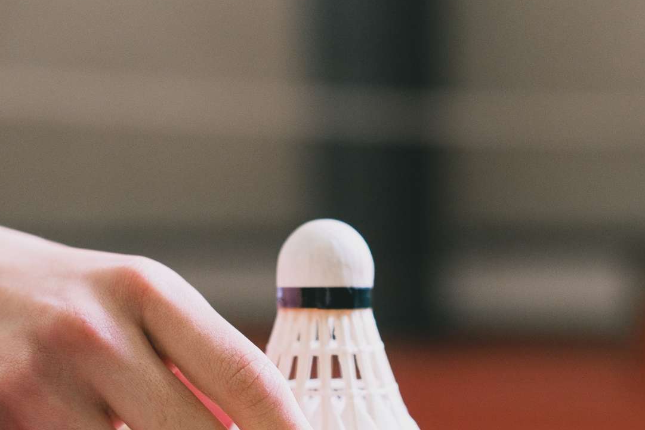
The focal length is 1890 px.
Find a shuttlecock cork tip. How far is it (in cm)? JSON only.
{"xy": [326, 257], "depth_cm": 51.1}
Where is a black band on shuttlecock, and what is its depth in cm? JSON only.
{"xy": [324, 298], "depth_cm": 51.8}
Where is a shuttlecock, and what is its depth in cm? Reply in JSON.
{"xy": [343, 382], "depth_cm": 53.9}
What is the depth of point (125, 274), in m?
0.465
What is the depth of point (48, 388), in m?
0.457
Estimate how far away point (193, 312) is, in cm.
46.1
